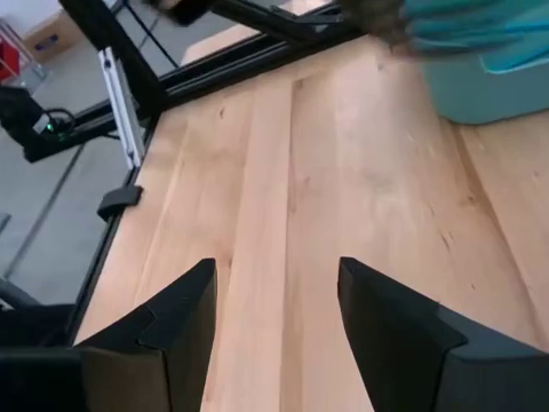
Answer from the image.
- Is the spot at pixel <89, 375> more than 10 mm from where the picture was taken?
- yes
- Is the spot at pixel <102, 166> more than 3100 mm from where the picture was taken?
- no
- Is the spot at pixel <124, 207> more than 1000 mm from where the picture was taken?
- no
- Is the spot at pixel <305, 177> more than 630 mm from where the picture was taken?
- no
- Is the spot at pixel <382, 144> more than 760 mm from where the picture was taken?
- no
